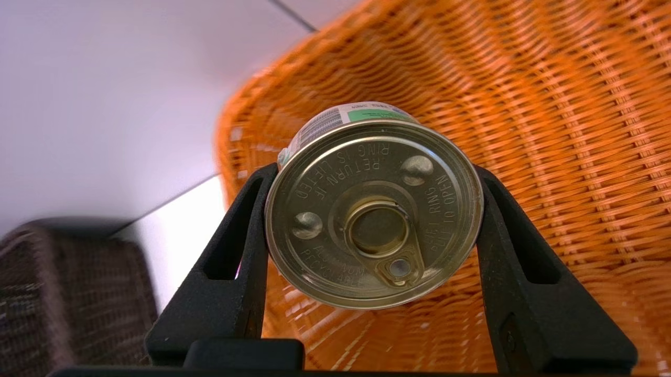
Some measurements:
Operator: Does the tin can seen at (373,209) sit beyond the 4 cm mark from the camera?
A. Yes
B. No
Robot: A
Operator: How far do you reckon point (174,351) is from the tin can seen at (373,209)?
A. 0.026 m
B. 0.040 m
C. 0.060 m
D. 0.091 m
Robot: C
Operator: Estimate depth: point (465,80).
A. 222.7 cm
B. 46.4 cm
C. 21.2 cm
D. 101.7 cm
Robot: C
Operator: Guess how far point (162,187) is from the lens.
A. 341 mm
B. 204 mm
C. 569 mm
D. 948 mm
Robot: A
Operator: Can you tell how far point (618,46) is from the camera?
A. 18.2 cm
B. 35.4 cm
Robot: A
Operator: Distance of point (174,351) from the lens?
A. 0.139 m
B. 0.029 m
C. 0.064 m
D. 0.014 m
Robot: C
